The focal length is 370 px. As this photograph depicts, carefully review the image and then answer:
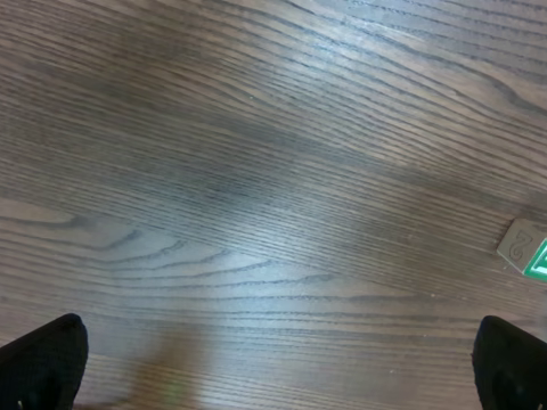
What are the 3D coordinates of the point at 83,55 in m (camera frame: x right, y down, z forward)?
(-0.105, -0.083, 0.203)

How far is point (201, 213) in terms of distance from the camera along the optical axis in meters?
0.25

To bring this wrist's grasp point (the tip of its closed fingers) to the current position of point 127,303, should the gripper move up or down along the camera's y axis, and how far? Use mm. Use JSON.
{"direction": "down", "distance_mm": 39}

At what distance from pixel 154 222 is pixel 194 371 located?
140 millimetres

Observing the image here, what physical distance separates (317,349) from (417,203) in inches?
5.67

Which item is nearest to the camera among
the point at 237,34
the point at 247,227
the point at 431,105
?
the point at 237,34

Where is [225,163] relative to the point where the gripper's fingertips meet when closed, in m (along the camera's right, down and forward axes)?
(-0.030, -0.060, 0.138)

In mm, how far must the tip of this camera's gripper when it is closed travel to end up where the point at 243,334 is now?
210

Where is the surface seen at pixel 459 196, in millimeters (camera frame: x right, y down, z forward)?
(127, -6, 251)

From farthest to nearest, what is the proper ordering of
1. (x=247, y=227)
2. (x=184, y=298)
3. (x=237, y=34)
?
(x=184, y=298) > (x=247, y=227) > (x=237, y=34)

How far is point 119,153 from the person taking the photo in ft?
0.74

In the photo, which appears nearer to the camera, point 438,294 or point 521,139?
point 521,139

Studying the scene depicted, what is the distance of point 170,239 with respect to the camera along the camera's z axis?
0.25 m

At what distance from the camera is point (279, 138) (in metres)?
0.23

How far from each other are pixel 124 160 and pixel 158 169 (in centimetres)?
2.1

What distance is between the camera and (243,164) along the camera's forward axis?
234 millimetres

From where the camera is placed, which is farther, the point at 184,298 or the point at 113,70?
the point at 184,298

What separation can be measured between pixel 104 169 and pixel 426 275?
0.781ft

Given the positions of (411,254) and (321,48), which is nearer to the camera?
(321,48)

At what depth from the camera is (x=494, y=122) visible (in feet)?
0.76

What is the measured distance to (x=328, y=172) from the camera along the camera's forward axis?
239mm

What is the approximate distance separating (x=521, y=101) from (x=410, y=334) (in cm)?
19.0

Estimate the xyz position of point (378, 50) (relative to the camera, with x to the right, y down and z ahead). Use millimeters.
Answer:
(60, -88, 210)

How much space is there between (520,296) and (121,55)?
0.33 m

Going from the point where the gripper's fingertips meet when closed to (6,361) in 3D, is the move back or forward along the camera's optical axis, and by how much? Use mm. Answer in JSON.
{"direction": "back", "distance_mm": 28}

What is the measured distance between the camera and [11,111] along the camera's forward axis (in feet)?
0.70

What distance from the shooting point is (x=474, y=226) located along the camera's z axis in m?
0.26
